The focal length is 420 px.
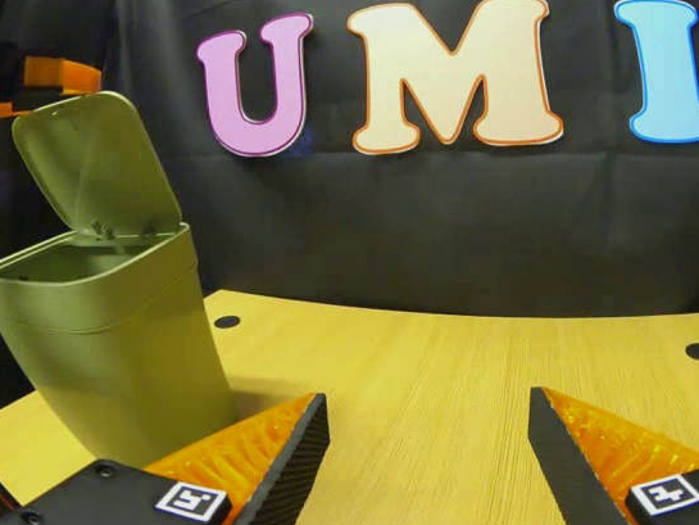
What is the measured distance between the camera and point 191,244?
0.43m

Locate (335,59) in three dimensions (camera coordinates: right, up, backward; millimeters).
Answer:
(-40, 406, -650)

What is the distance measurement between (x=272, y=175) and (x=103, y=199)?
0.40 m

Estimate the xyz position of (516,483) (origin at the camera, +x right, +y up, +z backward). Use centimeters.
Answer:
(15.3, -26.6, -34.0)

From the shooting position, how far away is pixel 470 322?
676 mm

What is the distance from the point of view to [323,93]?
26.81 inches

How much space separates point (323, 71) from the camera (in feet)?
2.19

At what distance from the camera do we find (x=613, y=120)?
49.8 centimetres

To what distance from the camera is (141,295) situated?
0.33m

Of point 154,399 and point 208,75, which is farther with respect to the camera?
point 208,75

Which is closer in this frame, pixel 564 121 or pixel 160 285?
pixel 160 285

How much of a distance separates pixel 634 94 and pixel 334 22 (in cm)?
54.5

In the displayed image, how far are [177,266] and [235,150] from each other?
46.7 centimetres

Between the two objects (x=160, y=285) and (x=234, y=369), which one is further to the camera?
(x=234, y=369)

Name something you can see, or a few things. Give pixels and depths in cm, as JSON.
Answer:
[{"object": "wooden table", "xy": [454, 383], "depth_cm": 52.6}, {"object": "olive-green bin", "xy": [108, 344], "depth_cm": 29.3}]

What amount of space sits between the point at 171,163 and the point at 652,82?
0.95m

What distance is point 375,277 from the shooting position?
0.77 metres

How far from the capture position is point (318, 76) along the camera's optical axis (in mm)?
674
